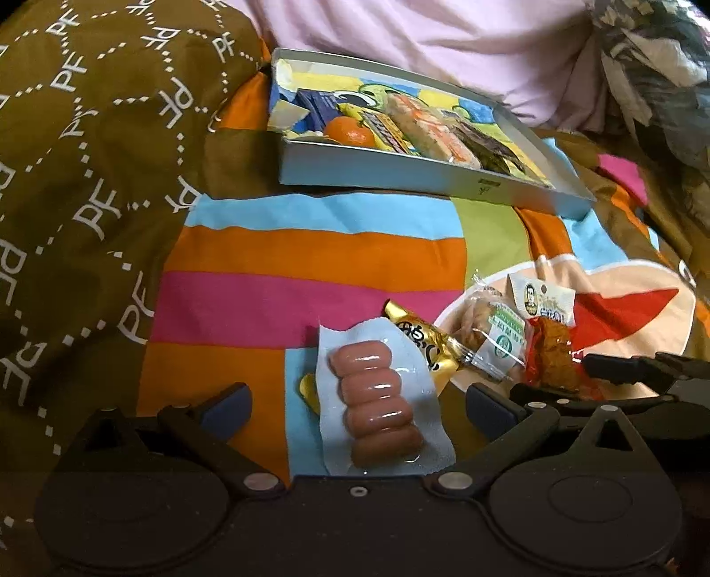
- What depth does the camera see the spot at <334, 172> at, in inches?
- Maybe 8.5 in.
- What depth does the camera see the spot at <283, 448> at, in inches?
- Maybe 5.5 in.
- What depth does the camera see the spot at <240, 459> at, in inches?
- Maybe 2.7 in.
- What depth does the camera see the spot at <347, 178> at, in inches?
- Maybe 8.8 in.
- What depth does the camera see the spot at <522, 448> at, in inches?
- Maybe 2.6 in.
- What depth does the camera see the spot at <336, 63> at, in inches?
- Maybe 13.4 in.
